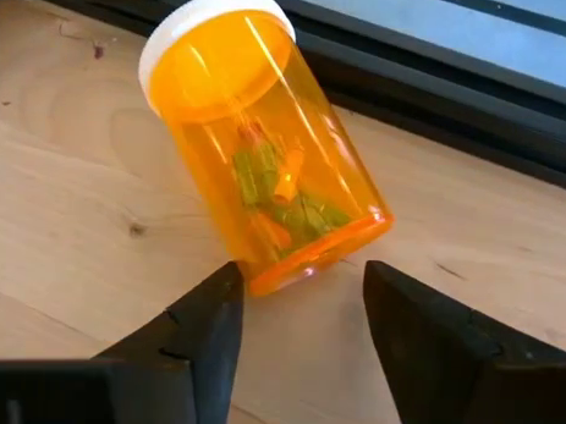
The orange bottle at pixel 257,147 is at a depth of 4.0 inches.
The straight-line distance between pixel 498,166 and pixel 285,231 is 3.5 inches.
The distance of pixel 401,137 from the orange bottle at pixel 257,147 is about 2.5 inches.
Taking depth into account, pixel 346,394 and pixel 34,213 are 4.2 inches apart.
Going straight from pixel 246,86 to pixel 161,45 covers 0.9 inches.
